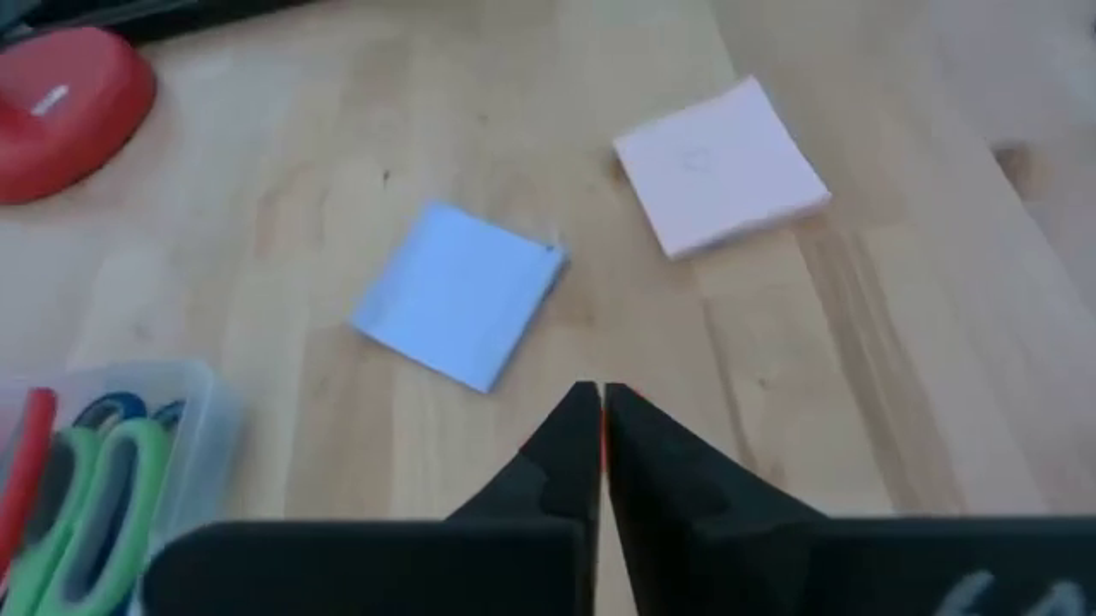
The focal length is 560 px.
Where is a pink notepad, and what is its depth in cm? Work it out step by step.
Pixel: (721, 173)
Edge pixels: (642, 205), (791, 139)
Size in pixels = √((791 − 642)² + (205 − 139)²) = 163 px
Physical size ≈ 7.4 cm
Depth = focal length × physical size / size in pixels = 560 × 7.4 / 163 = 25.4 cm
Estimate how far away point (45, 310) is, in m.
0.315
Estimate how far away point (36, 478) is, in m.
0.212
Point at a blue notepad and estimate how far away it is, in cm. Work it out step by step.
Pixel: (454, 296)
Edge pixels: (417, 360), (494, 226)
Size in pixels = √((494 − 417)² + (360 − 226)²) = 155 px
Physical size ≈ 7.5 cm
Depth = focal length × physical size / size in pixels = 560 × 7.5 / 155 = 27.1 cm
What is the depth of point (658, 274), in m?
0.250
